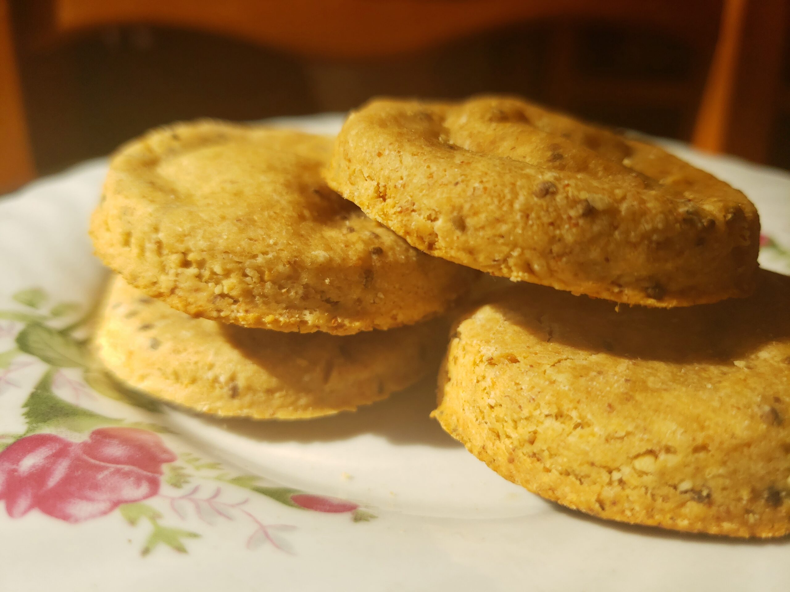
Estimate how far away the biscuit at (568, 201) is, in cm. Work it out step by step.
Opposite edges: (339, 133), (756, 267)
Physical span ≈ 7.6 cm
Apparent span = √((756 - 339)² + (267 - 133)²) = 438 px
Focal length ≈ 590 px
Distance from the camera = focal length × physical span / apparent span = 590 × 7.6 / 438 = 10.2 cm
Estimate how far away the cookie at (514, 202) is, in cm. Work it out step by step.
Opposite edges: (338, 134), (758, 265)
Physical span ≈ 7.6 cm
Apparent span = √((758 - 338)² + (265 - 134)²) = 440 px
Distance from the camera = focal length × physical span / apparent span = 590 × 7.6 / 440 = 10.2 cm
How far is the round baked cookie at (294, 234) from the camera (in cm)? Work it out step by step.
Opposite edges: (90, 222), (470, 271)
Physical span ≈ 7.2 cm
Apparent span = √((470 - 90)² + (271 - 222)²) = 383 px
Distance from the camera = focal length × physical span / apparent span = 590 × 7.2 / 383 = 11.1 cm
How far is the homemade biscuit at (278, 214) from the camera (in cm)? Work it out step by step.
Opposite edges: (89, 224), (469, 270)
Physical span ≈ 7.2 cm
Apparent span = √((469 - 89)² + (270 - 224)²) = 383 px
Distance from the camera = focal length × physical span / apparent span = 590 × 7.2 / 383 = 11.1 cm
